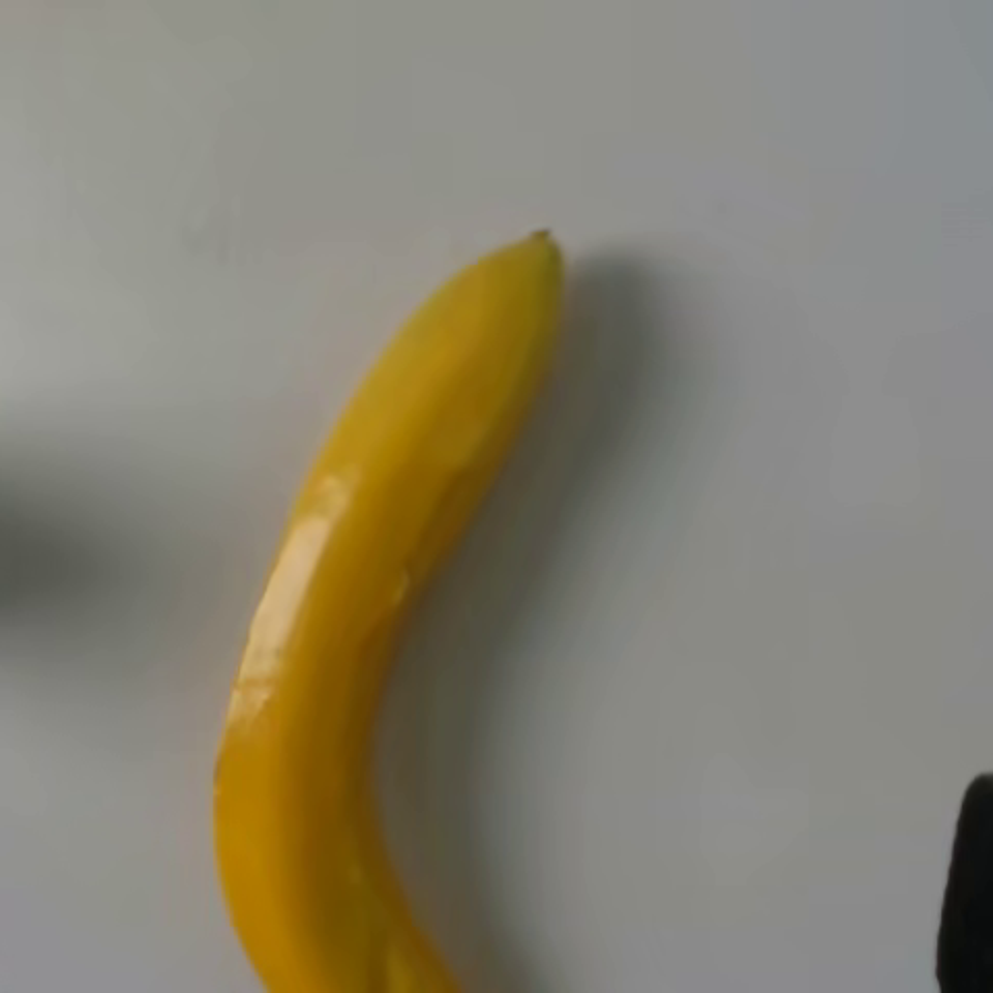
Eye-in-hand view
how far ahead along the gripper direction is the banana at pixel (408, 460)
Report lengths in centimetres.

About 13.9cm along the axis.

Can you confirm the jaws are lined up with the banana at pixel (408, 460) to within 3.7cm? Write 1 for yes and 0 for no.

1

